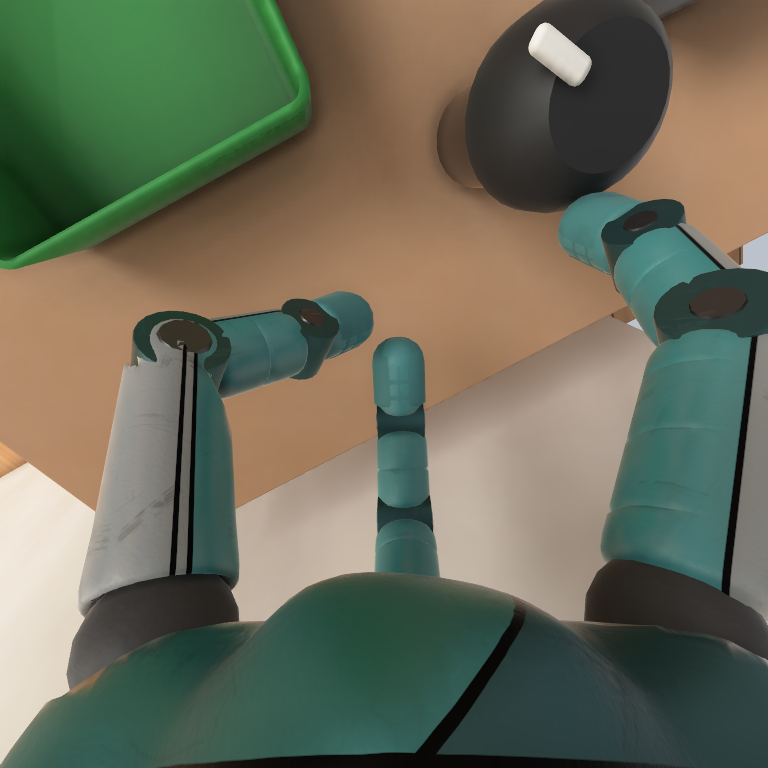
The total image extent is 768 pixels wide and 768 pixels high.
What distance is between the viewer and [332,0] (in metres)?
0.144

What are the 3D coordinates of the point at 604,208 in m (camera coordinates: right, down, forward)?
(0.058, -0.046, 0.100)

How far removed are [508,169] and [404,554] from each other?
11.7 centimetres

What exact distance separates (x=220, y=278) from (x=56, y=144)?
7.4 cm

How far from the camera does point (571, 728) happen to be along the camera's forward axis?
24 millimetres

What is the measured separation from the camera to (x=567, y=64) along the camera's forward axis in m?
0.087

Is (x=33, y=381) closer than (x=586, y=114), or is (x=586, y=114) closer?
(x=586, y=114)

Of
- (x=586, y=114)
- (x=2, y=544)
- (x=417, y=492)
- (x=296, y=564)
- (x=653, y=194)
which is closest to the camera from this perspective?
(x=586, y=114)

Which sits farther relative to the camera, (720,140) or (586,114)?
(720,140)

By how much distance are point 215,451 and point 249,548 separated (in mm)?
318

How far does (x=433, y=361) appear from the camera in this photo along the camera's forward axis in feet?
0.727

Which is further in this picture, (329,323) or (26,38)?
(26,38)

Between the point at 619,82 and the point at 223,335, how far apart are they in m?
0.114

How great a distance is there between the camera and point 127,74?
14.2cm

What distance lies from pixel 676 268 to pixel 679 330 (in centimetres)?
1.7

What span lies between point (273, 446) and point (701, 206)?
0.273 m

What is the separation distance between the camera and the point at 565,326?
224 mm

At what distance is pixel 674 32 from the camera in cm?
16.5

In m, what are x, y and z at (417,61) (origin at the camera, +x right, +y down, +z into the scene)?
(0.014, -0.133, 0.156)

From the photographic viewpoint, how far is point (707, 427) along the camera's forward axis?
0.054 meters

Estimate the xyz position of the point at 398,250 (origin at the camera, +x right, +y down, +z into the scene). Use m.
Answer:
(0.007, -0.067, 0.190)

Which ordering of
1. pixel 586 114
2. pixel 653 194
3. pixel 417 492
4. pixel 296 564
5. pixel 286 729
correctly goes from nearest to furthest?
pixel 286 729 < pixel 586 114 < pixel 417 492 < pixel 653 194 < pixel 296 564

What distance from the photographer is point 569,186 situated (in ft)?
0.351
